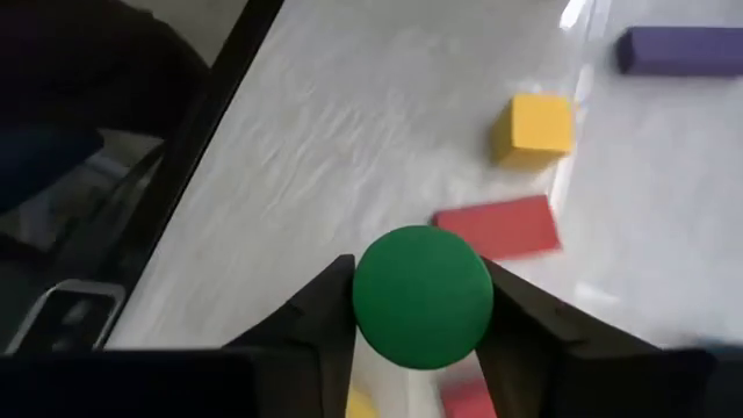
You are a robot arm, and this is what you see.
width of the yellow cube - 43 millimetres.
the green round block compared to the red bar, nearer - The green round block.
dist the yellow cube located at x=534, y=125 to the red bar located at x=498, y=226 - 54 millimetres.
the yellow cube distance to camera - 189 millimetres.
